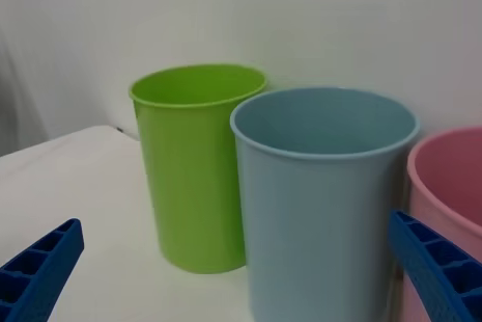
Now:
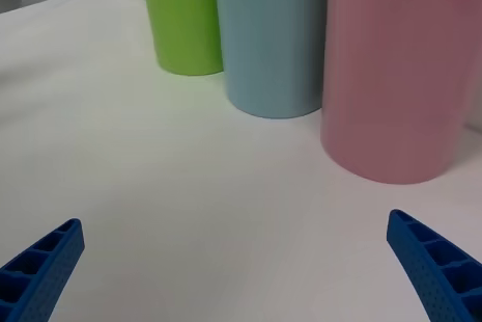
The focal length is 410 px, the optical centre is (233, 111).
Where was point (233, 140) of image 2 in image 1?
out of view
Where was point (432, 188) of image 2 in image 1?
out of view
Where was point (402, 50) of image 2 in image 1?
out of view
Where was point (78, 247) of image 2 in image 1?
on the gripper
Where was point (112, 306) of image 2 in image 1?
out of view
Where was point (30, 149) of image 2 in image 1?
out of view
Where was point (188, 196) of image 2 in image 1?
out of view
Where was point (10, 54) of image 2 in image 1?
out of view
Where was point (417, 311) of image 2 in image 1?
out of view
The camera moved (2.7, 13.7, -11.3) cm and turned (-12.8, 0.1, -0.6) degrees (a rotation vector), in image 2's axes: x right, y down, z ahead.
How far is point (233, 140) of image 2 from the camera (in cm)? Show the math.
Same point in image 1: out of view, so can't triangulate
Depth by eye ≈ 49.9 cm
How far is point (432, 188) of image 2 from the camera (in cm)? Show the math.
Same point in image 1: out of view, so can't triangulate
Depth by eye ≈ 41.5 cm
